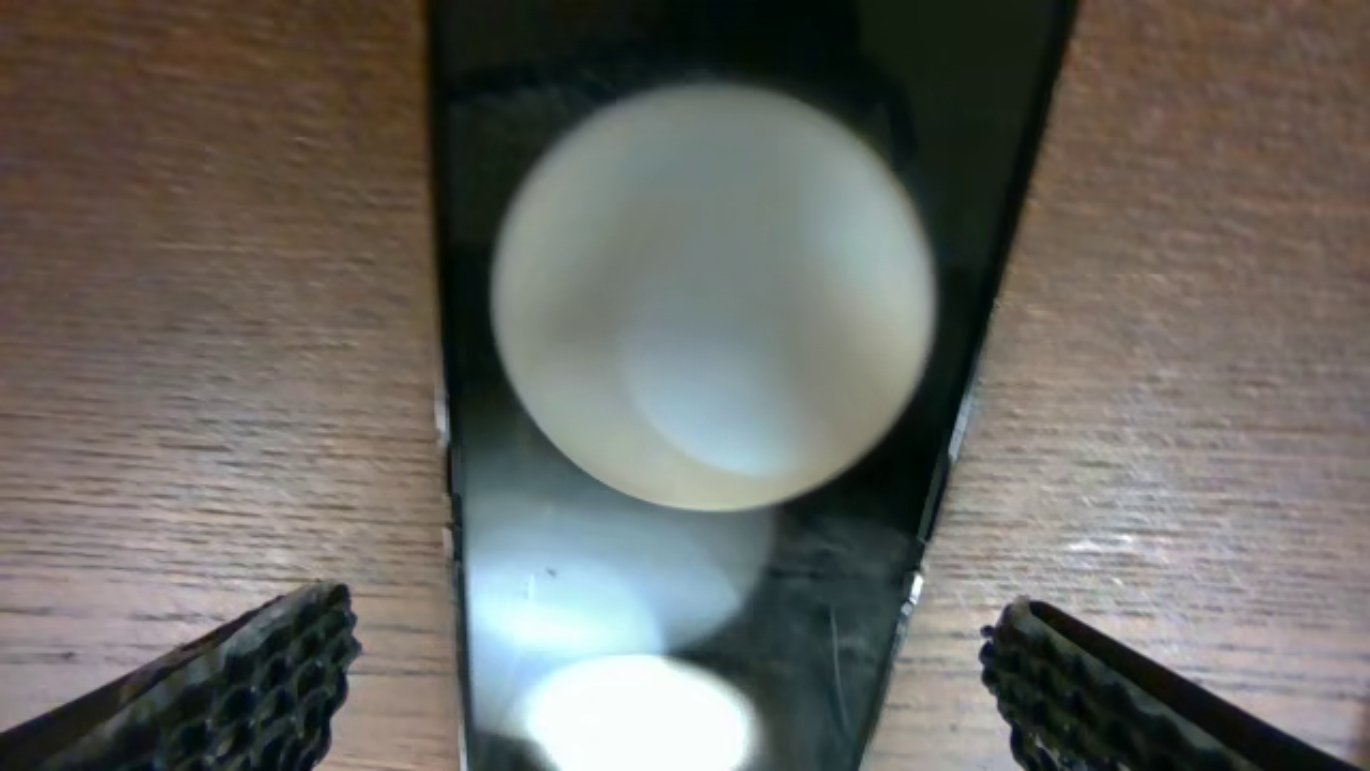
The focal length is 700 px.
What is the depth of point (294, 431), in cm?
11.1
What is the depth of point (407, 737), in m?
0.136
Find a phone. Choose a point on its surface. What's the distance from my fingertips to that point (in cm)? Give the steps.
Where the fingertips would meet: at (679, 632), depth ≈ 9.5 cm
Phone: at (681, 635), depth ≈ 11.7 cm
Ahead = object depth - fingertip depth = 11.7 - 9.5 = 2.2 cm
Right of the fingertips ≈ 0.0 cm
Down from the fingertips ≈ 0.8 cm
Total distance = sqrt(ahead^2 + right^2 + down^2) = sqrt(2.2^2 + 0.0^2 + 0.8^2) = 2.3 cm
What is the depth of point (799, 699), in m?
0.122
